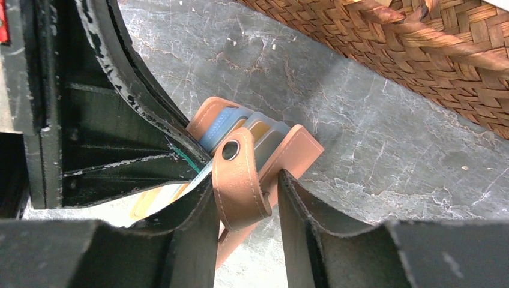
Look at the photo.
Query: What's the forward offset of the brown woven divided basket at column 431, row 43 from the fingertips along the tool axis? (Unit: centimetres)
Result: Estimated 0.8 centimetres.
Query: Is the brown woven divided basket positioned to the left or right of the gripper in this frame?
Result: Going by the photo, right.
